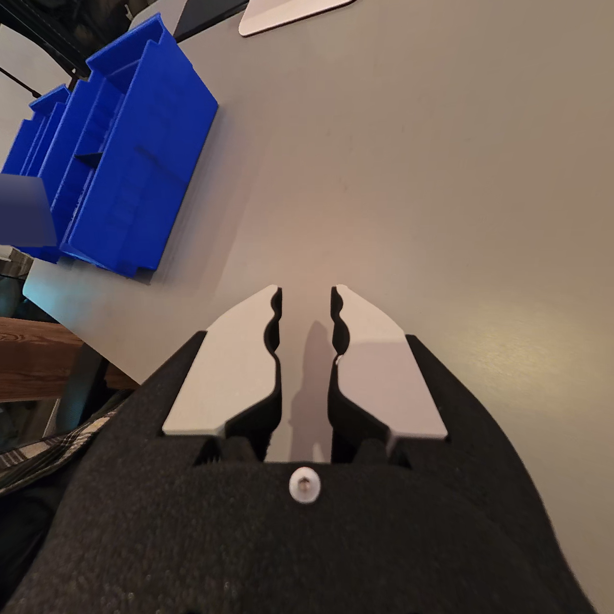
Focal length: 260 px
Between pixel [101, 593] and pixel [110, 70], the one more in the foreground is pixel [101, 593].
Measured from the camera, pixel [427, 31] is 239 millimeters away.
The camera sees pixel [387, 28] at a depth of 262 millimeters.
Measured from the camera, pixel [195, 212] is 352 millimeters away.
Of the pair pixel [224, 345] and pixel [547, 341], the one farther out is pixel [547, 341].
